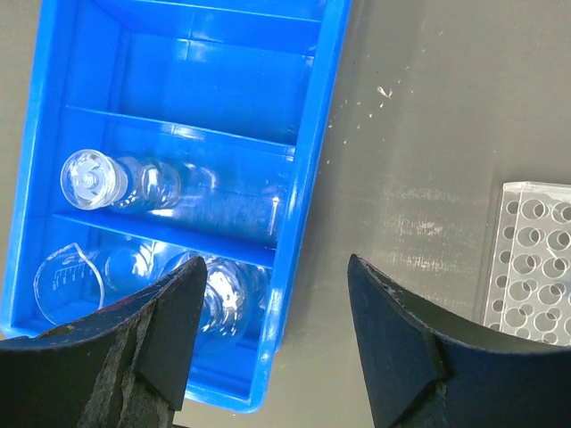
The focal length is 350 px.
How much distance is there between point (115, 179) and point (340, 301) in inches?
7.65

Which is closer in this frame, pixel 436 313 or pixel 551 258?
pixel 436 313

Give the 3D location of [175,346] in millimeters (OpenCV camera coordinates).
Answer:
(-33, 39, 105)

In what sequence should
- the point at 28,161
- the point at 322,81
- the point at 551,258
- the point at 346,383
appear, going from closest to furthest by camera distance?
1. the point at 322,81
2. the point at 28,161
3. the point at 551,258
4. the point at 346,383

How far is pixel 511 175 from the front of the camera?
0.27 meters

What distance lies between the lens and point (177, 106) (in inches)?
11.93

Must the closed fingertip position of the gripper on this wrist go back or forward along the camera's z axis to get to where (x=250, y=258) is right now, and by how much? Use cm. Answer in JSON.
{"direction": "forward", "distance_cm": 10.2}

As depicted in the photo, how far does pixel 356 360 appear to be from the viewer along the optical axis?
29.2 cm

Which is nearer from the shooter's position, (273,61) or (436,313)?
(436,313)

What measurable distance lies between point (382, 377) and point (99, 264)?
281mm

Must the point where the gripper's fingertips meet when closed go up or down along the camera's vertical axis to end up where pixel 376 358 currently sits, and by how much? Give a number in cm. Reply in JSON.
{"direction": "down", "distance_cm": 2.3}

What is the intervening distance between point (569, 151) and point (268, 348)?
0.862ft

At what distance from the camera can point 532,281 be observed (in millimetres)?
263

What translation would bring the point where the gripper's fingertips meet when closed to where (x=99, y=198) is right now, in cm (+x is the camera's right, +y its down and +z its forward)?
(-11.4, -3.2, 7.1)

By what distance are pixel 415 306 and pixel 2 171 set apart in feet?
1.32

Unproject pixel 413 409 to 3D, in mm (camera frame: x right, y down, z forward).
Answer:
(28, 43, 77)

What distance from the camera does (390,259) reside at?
284 millimetres

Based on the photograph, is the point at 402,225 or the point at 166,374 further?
the point at 402,225

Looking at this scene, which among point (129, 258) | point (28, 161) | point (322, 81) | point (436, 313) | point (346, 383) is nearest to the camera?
point (436, 313)

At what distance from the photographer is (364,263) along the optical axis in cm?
13.2

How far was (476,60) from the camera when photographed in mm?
267

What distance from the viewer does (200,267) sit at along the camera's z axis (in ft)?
0.45

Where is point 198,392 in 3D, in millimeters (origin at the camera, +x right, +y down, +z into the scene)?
(-57, 116, 228)

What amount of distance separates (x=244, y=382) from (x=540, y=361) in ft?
0.73

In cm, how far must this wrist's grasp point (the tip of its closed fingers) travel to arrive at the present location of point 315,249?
14.7

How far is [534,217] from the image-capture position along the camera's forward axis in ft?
0.80

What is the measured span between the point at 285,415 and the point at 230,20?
0.32 metres
